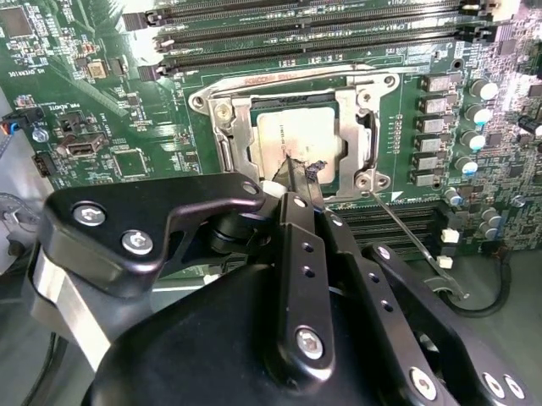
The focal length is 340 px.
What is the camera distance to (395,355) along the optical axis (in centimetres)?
6.9

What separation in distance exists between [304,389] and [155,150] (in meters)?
0.152

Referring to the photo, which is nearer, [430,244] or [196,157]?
[196,157]

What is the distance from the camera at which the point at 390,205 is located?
0.199 m

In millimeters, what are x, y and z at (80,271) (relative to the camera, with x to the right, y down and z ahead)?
(-39, 15, 69)

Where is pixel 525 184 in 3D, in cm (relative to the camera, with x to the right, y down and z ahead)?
(14.8, -0.9, 19.2)

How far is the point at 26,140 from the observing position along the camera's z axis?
19.3 cm

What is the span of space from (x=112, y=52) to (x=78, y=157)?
6.3 centimetres

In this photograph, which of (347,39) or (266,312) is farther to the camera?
(347,39)

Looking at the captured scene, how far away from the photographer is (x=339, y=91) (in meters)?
0.152

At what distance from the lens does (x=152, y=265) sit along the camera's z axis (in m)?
0.069

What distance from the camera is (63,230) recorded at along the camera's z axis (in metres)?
0.066

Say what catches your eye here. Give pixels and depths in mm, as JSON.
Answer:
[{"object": "cpu", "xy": [292, 132], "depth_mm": 167}]

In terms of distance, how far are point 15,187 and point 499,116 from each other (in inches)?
11.15

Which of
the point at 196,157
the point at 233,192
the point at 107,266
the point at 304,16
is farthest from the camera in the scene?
the point at 196,157

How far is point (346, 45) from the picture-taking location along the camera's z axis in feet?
0.497

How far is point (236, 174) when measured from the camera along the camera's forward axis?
0.383 ft

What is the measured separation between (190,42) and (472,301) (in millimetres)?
206
